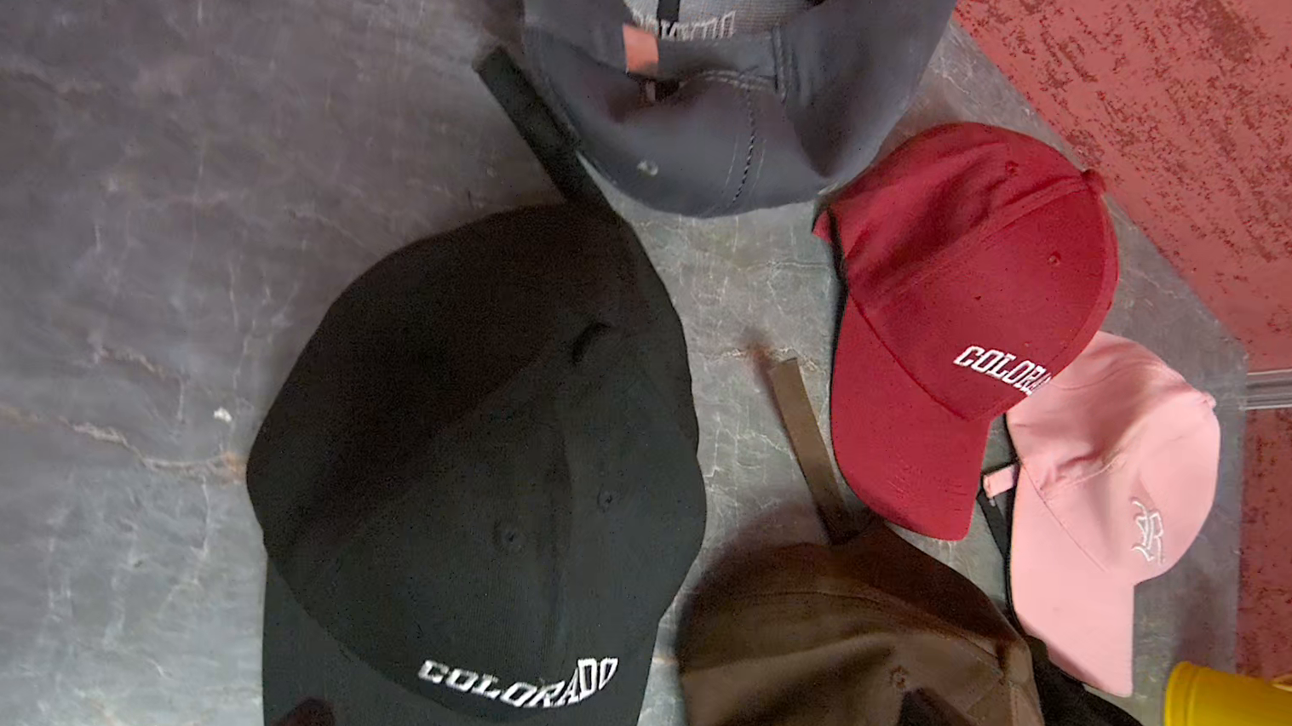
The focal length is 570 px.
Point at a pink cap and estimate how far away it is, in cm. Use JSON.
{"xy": [1106, 492], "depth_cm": 42.1}
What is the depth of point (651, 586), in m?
0.229
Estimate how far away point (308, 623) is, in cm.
21.6
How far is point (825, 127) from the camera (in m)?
0.246
